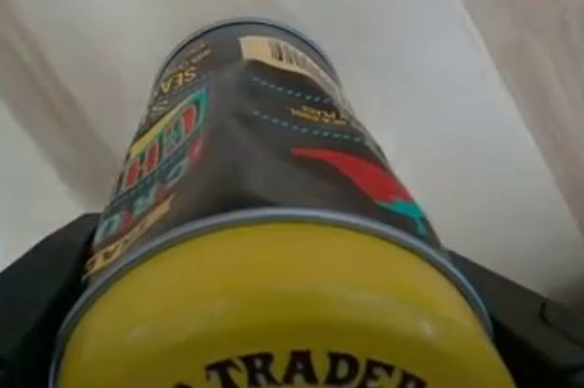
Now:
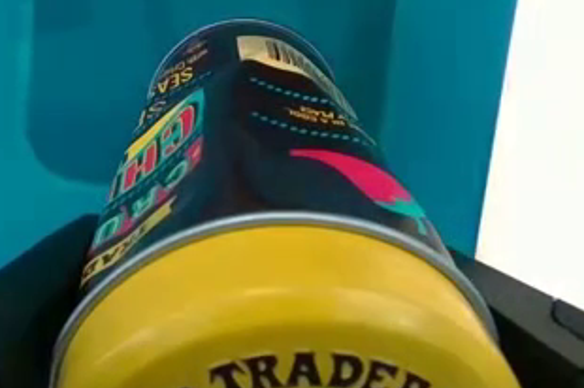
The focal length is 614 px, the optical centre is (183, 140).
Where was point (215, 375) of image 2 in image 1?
moved
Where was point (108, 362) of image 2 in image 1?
moved
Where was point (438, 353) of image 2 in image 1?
on the gripper
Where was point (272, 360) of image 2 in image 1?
moved
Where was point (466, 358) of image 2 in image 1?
on the gripper
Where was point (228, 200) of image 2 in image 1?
on the gripper
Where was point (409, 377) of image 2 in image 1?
on the gripper
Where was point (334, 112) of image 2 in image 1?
on the gripper
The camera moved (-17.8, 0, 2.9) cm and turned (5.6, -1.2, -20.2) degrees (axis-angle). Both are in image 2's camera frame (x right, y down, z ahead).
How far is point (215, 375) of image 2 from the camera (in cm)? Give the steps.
Same point in image 1: it moved, so can't triangulate
Depth by eye ~ 5.7 cm
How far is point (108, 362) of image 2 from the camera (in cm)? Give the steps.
Same point in image 1: it moved, so can't triangulate
Depth by eye ~ 5.8 cm
